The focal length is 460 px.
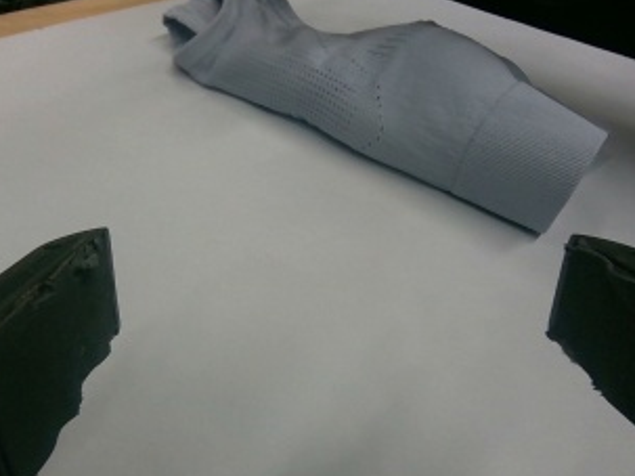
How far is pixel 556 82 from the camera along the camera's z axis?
0.414m

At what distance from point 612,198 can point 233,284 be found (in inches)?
9.64

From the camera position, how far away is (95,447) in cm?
14.7

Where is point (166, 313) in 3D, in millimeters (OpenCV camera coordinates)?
(-64, 32, 188)

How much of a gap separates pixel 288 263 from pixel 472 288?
0.089 meters

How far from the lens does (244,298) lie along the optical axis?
20.0cm

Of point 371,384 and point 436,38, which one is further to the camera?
point 436,38

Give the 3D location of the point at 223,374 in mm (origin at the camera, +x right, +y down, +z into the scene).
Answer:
(-36, 52, 173)

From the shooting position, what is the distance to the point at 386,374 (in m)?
0.183

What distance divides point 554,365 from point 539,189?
9.3cm

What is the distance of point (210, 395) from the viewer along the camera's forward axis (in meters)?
0.166

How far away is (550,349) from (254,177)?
6.71 inches

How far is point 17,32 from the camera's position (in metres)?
0.391

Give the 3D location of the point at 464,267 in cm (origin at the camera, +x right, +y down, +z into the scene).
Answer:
(7.3, 1.5, 23.2)

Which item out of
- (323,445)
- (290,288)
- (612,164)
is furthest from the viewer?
(612,164)

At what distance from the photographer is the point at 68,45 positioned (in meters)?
0.343

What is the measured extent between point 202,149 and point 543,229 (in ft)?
0.654

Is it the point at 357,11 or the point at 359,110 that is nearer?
the point at 359,110

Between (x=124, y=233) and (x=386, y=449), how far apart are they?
0.150 m

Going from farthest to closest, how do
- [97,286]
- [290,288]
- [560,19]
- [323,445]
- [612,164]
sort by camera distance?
[560,19] > [612,164] > [290,288] > [323,445] > [97,286]

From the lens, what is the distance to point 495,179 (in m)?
0.251

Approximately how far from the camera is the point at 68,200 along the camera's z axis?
22.6 centimetres

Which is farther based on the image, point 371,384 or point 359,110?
point 359,110
